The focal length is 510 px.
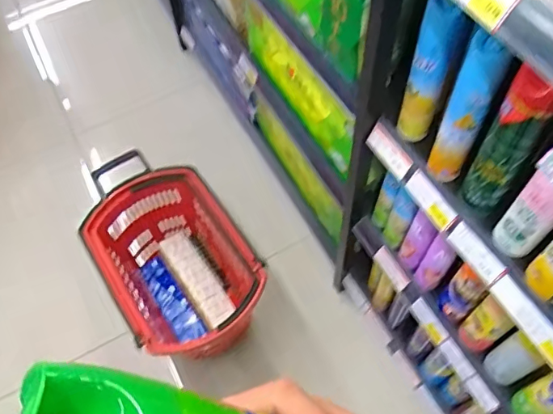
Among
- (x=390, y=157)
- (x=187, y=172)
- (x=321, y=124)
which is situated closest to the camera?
(x=390, y=157)

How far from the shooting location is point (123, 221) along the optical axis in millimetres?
1343

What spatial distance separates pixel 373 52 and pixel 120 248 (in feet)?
2.977

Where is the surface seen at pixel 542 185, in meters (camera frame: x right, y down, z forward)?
(0.311, -0.025, 0.591)

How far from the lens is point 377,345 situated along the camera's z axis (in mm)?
1349

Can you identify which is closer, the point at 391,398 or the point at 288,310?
the point at 391,398

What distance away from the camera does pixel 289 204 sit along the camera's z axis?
1.601 m

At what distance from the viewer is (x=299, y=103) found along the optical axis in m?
1.189

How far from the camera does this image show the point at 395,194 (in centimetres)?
99.1

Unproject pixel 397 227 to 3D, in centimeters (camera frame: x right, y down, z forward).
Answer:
(24.7, 4.2, 103.5)

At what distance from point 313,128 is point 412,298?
45.0 cm

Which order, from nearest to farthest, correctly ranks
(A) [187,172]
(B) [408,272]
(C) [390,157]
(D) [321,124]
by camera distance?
(C) [390,157] → (B) [408,272] → (D) [321,124] → (A) [187,172]

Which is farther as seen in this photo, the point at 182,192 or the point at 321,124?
the point at 182,192

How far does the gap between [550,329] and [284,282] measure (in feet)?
3.285

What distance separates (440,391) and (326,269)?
1.636ft

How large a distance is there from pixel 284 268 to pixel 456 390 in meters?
0.629

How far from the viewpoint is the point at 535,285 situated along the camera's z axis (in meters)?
0.678

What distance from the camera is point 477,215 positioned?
2.441ft

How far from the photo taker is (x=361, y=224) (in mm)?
1142

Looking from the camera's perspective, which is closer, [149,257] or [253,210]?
[149,257]

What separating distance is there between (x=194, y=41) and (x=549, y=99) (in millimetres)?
1559

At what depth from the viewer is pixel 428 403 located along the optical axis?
4.111 feet

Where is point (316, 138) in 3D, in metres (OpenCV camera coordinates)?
(0.095, -0.163, 1.206)
